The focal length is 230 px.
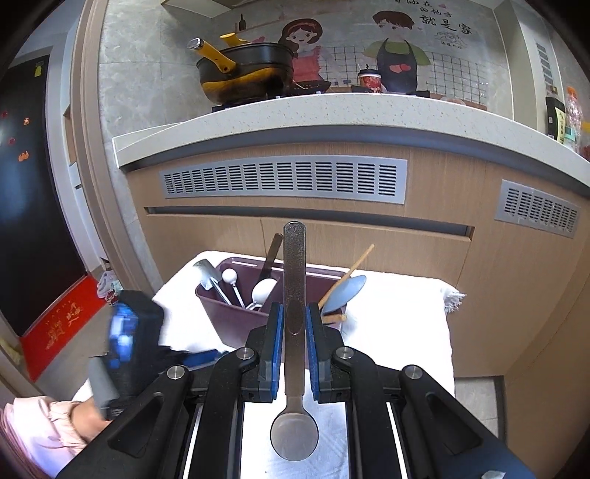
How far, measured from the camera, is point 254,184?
17.64 inches

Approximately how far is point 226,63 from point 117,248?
655 millimetres

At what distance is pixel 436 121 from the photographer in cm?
25.1

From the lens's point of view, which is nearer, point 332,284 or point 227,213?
point 332,284

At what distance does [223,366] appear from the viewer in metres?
0.07

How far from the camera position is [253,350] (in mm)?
82

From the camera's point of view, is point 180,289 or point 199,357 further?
point 180,289

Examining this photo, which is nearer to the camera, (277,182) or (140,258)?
(277,182)

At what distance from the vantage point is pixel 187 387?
0.209ft

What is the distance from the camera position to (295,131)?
1.197 feet

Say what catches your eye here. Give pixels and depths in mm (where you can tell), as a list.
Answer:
- red mat [59,324]
- holder [236,317]: 261 mm
- cloth-covered table [406,324]: 321 mm

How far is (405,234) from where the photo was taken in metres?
0.39

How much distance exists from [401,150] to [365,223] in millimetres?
158

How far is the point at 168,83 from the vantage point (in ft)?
2.02

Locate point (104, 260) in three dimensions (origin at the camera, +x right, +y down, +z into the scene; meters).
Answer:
(-1.642, 0.086, 1.467)

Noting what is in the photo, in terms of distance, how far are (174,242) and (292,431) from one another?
0.67 m

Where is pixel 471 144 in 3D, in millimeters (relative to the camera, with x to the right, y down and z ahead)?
(297, -177, 260)

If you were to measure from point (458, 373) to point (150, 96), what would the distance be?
146.1 cm
